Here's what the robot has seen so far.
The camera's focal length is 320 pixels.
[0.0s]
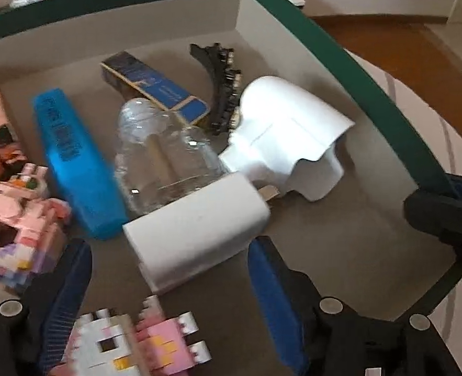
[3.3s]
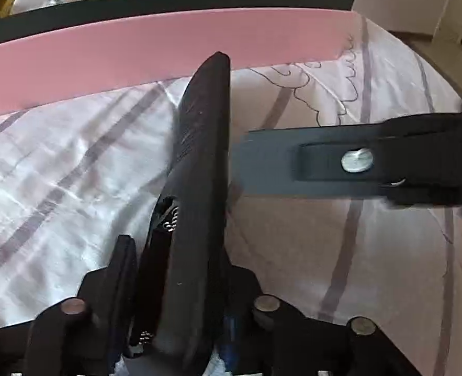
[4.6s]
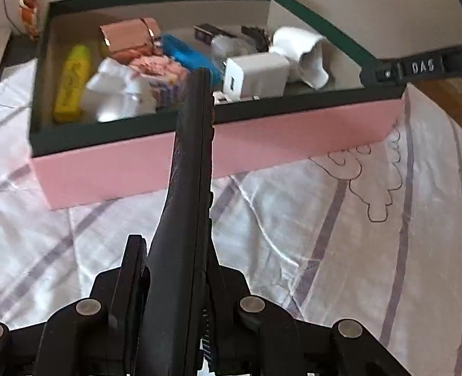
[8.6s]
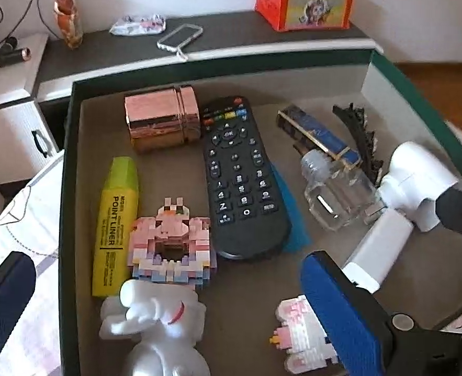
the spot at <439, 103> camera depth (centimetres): 153.5
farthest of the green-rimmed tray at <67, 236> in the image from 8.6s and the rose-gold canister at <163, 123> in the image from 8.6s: rose-gold canister
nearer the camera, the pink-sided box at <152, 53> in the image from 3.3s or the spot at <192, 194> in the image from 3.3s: spot at <192, 194> in the image from 3.3s
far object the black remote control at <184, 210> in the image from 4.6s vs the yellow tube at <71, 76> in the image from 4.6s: yellow tube
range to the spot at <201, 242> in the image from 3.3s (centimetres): 8.7
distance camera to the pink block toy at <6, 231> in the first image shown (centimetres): 11.2
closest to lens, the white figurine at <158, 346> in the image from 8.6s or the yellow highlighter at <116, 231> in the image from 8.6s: white figurine
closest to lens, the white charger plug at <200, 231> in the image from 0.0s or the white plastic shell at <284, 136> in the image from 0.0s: white charger plug
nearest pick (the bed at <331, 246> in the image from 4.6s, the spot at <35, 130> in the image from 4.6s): spot at <35, 130> in the image from 4.6s
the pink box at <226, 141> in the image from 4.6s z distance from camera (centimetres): 19.1
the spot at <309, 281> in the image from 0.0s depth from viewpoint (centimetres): 9.3
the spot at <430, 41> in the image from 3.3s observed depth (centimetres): 253.2
